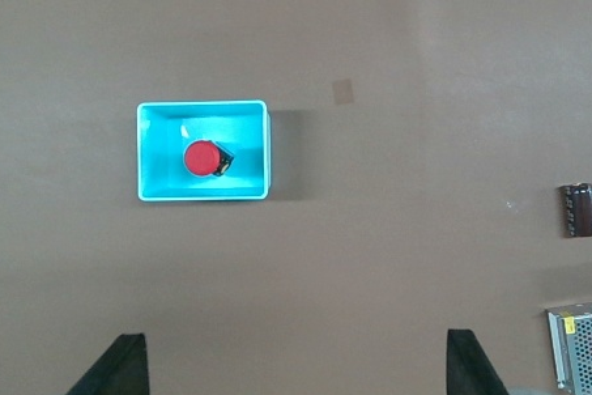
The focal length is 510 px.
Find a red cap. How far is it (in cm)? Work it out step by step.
Position in the image: (201, 158)
Opposite edges: (184, 158), (220, 158)
Apparent span = 220 - 184 = 36 px
Physical span ≈ 3.8 cm
Depth = focal length * physical span / apparent span = 510 * 3.8 / 36 = 53.8 cm
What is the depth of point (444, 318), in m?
0.615
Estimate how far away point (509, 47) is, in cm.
61.9
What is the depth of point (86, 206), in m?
0.629
